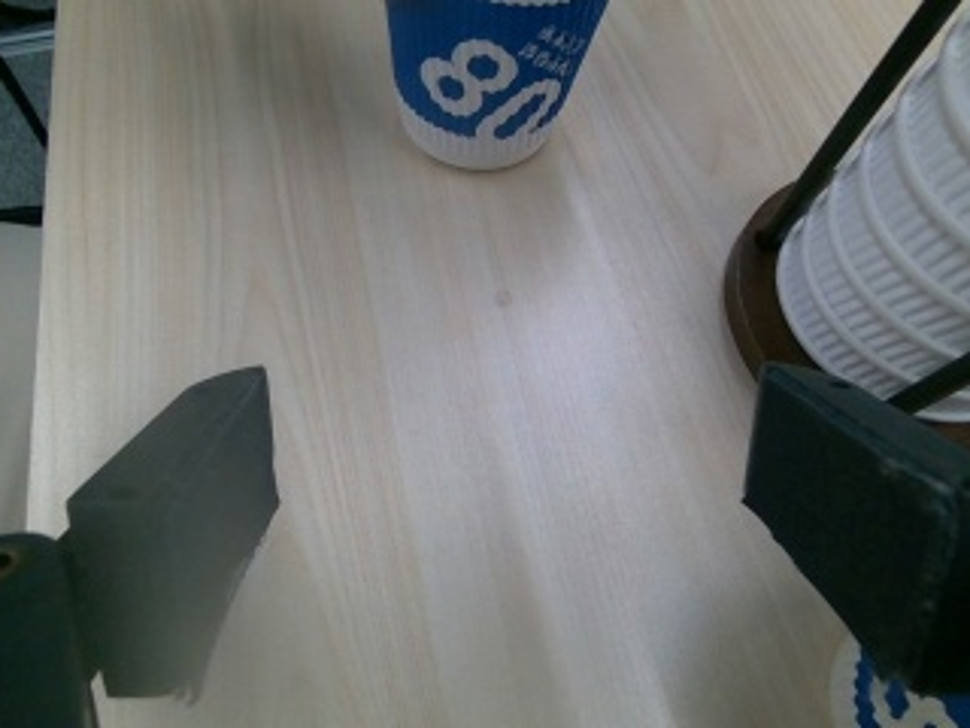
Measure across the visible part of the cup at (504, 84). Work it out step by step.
Real span ≈ 5.6 cm
Opposite edges: (398, 84), (571, 84)
Span in the image = 571 - 398 = 173 px
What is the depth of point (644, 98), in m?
0.254
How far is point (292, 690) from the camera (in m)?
0.169
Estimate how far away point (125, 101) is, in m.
0.254
